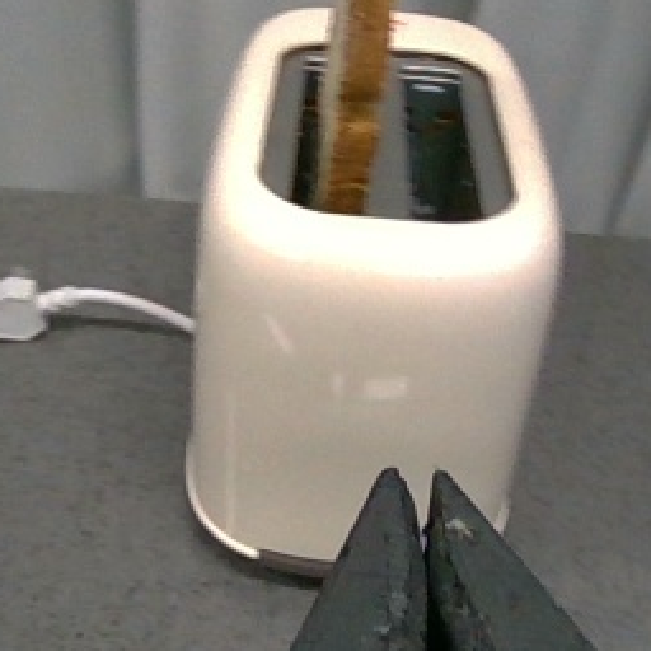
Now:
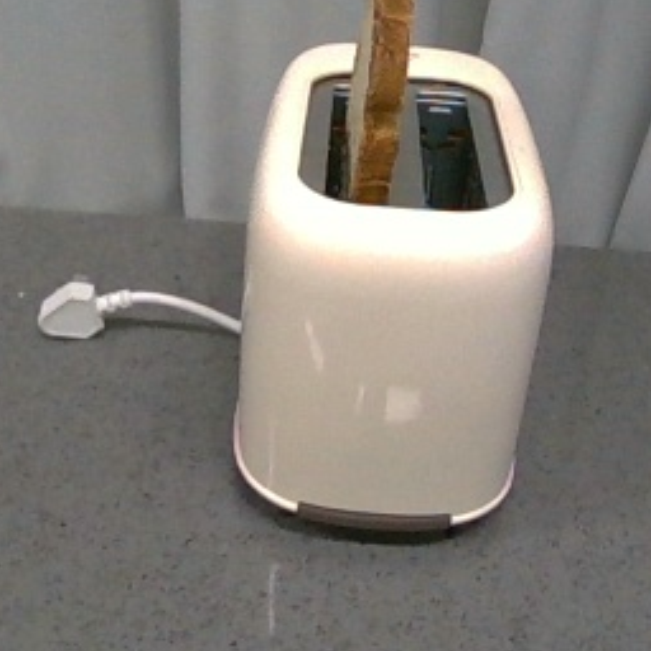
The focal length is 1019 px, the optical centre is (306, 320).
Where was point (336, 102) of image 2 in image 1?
[309, 79]
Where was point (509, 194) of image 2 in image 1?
[508, 198]
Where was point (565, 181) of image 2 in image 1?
[566, 163]
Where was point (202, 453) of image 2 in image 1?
[152, 481]
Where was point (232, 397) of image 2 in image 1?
[189, 412]
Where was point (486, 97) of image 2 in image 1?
[482, 75]
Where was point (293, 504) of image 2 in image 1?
[253, 551]
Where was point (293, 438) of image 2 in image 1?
[252, 478]
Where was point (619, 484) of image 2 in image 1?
[624, 518]
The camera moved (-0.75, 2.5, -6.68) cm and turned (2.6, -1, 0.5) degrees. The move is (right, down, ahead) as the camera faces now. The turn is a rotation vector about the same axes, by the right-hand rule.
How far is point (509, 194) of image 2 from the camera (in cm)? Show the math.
Same point in image 1: (508, 198)
Lens distortion: small
Corrected for the turn = (508, 198) rotated by (-2.6, 1, -0.5) degrees = (525, 242)
Disparity in y = 242 - 194 = 48 px
Pixels from centre = 242 - 320 = -78 px
Depth = (focal length · move down - pixels from centre · move ahead) / disparity = (1019 · 2.5 - (-78) · (-6.68)) / 48 = (2547.5 - 521.04) / 48 = 2026.46 / 48 = 42.2 cm
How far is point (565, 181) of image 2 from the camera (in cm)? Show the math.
Same point in image 1: (566, 163)
Lens distortion: small
Corrected for the turn = (566, 163) rotated by (-2.6, 1, -0.5) degrees = (582, 207)
Disparity in y = 207 - 181 = 26 px
Pixels from centre = 207 - 320 = -113 px
Depth = (focal length · move down - pixels from centre · move ahead) / disparity = (1019 · 2.5 - (-113) · (-6.68)) / 26 = (2547.5 - 754.84) / 26 = 1792.66 / 26 = 68.9 cm
